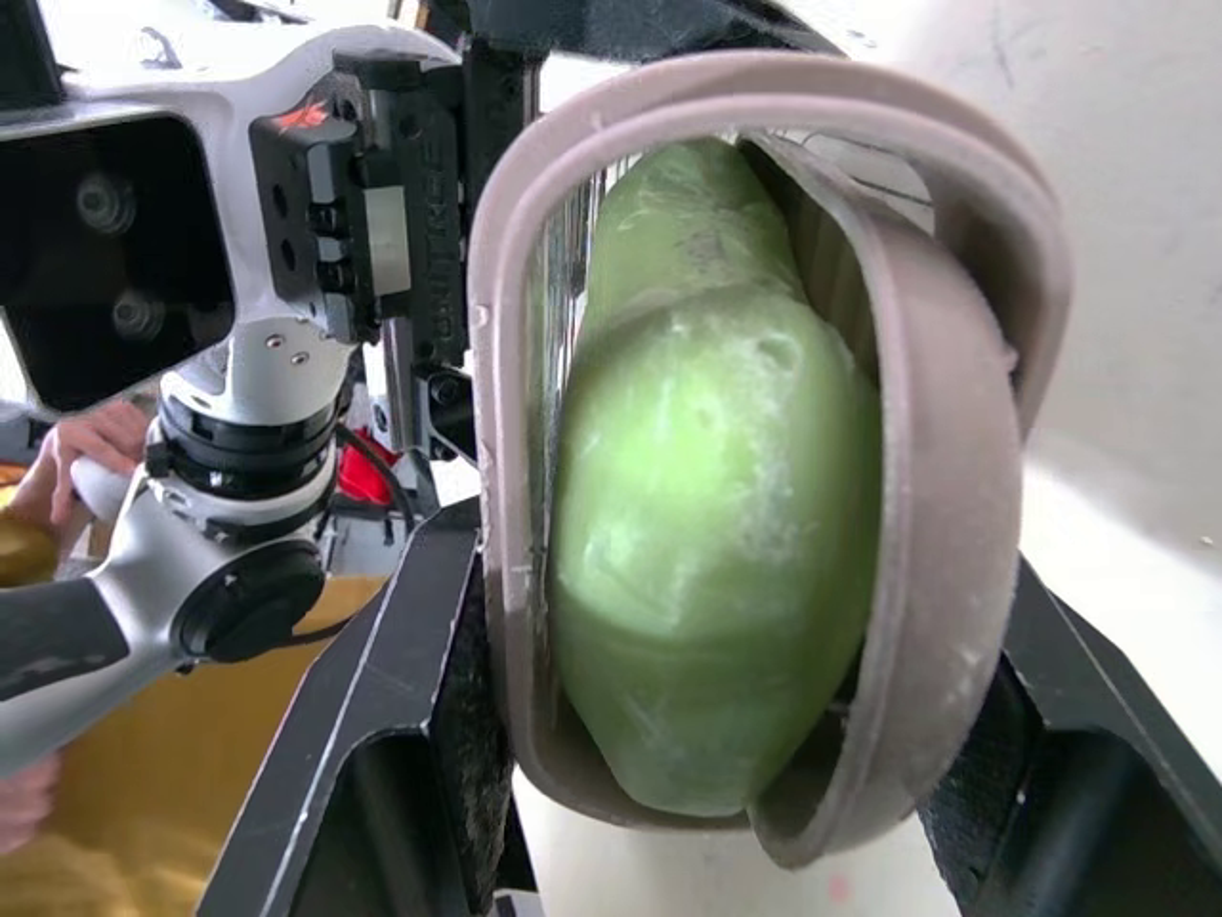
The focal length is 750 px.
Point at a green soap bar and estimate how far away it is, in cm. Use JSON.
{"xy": [718, 472], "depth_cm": 5.4}
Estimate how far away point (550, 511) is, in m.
0.06
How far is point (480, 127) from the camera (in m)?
0.13
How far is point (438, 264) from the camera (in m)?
0.14
